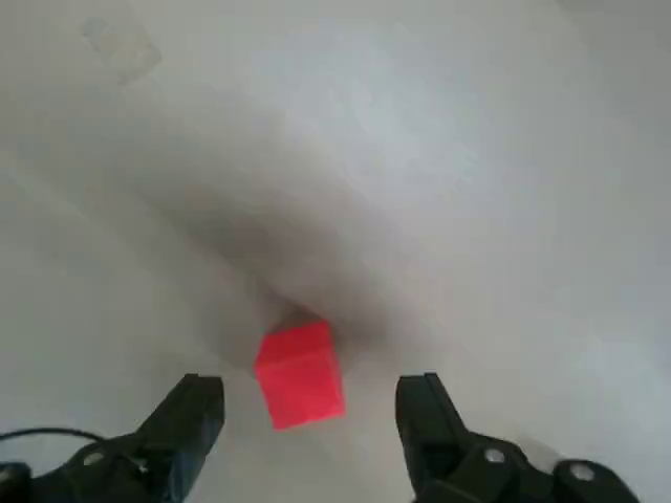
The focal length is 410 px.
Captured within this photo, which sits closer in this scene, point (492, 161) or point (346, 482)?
point (492, 161)

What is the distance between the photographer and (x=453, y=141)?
0.195m

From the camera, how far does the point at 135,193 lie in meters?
0.193

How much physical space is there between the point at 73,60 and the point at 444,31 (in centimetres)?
16.6

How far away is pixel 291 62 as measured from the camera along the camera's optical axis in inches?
7.21

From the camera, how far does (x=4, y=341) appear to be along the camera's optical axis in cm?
20.6

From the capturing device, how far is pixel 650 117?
19.8 centimetres

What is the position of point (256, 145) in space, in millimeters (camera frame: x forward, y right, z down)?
(191, -39, -52)

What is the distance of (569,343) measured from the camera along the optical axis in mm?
224

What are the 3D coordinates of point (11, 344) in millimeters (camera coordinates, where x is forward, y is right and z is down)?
(207, -169, 46)

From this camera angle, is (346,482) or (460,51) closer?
(460,51)

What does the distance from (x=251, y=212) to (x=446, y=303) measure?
0.364 feet

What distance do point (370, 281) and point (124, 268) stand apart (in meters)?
0.124

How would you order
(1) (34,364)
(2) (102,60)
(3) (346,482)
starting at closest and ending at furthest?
(2) (102,60) < (1) (34,364) < (3) (346,482)

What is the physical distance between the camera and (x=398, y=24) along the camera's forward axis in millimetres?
182

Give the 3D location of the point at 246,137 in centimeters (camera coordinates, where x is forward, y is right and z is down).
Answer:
(19.0, -4.3, -5.5)

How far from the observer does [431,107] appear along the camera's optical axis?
0.191 meters

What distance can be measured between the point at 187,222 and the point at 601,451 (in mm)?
272

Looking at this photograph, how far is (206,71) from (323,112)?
0.056 m

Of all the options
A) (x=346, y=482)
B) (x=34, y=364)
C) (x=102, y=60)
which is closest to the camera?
(x=102, y=60)

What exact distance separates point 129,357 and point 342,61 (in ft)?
0.602

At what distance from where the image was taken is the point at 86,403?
0.217 metres
